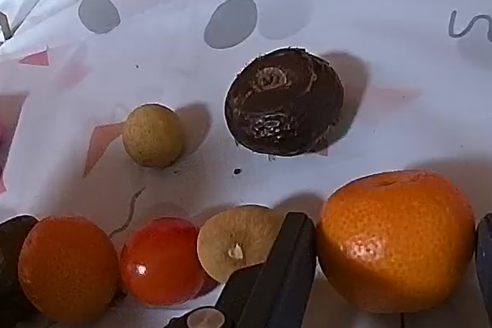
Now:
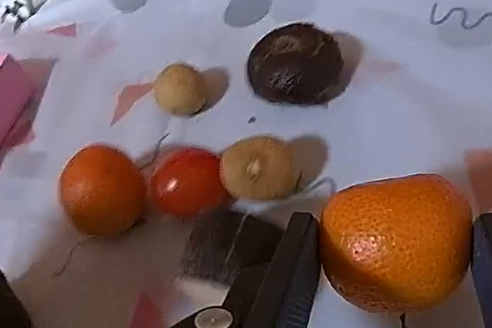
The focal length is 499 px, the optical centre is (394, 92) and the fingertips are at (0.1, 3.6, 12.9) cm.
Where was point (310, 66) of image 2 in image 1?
[302, 106]
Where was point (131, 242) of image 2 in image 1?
[107, 326]
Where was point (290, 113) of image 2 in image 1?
[281, 164]
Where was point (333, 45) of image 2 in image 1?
[330, 75]
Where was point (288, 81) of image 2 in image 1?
[276, 128]
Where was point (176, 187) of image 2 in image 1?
[146, 272]
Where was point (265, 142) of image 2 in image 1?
[249, 217]
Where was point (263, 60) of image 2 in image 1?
[244, 100]
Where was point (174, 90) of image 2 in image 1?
[144, 138]
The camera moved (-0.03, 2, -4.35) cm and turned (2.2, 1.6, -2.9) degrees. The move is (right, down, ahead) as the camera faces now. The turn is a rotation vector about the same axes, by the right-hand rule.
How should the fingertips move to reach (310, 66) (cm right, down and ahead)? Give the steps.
Same point in image 1: (302, 106)
Lens distortion: small
Without the rotation = (302, 106) rotated by (-2.2, -1.6, 2.9) degrees = (286, 120)
Shift in y = 120 - 66 = 54 px
Pixels from centre = 120 - 92 = 28 px
Depth = (focal length × move down - pixels from centre × move ahead) / shift = (499 × 2 - 28 × (-4.35)) / 54 = (998 - (-121.8)) / 54 = 1119.8 / 54 = 20.7 cm
Right of the camera = (x - centre x) × depth / focal length = (310 - 394) × 20.7 / 499 = -3.5 cm
Down from the camera = (y - centre y) × depth / focal length = (66 - 92) × 20.7 / 499 = -1.1 cm
Offset = (right, down, depth) - fingertips = (-3.5, -1.1, 20.7) - (0.1, 3.6, 12.9) = (-3.6, -4.7, 7.8) cm
Between the fingers? no
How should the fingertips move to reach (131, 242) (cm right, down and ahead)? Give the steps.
Same point in image 1: (107, 326)
Lens distortion: too large to triangulate
Estimated depth ≈ 17.4 cm
Right of the camera ≈ -10.5 cm
Down from the camera ≈ 6.0 cm
Offset = (right, down, depth) - fingertips = (-10.5, 6.0, 17.4) - (0.1, 3.6, 12.9) = (-10.6, 2.4, 4.5) cm
Between the fingers? no
